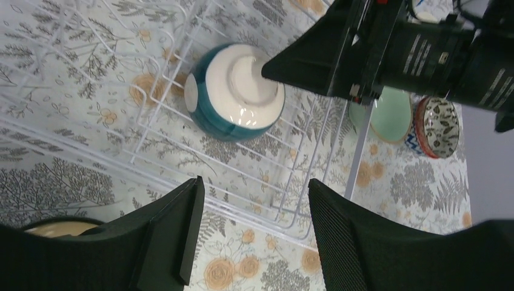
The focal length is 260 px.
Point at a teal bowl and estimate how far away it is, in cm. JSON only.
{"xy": [234, 100], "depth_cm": 25.8}
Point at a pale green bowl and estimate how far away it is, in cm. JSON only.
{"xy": [391, 114], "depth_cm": 44.9}
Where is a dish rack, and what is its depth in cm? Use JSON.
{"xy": [99, 56], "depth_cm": 28.2}
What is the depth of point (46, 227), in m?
0.20
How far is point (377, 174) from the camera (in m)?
0.48
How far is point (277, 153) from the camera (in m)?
0.38
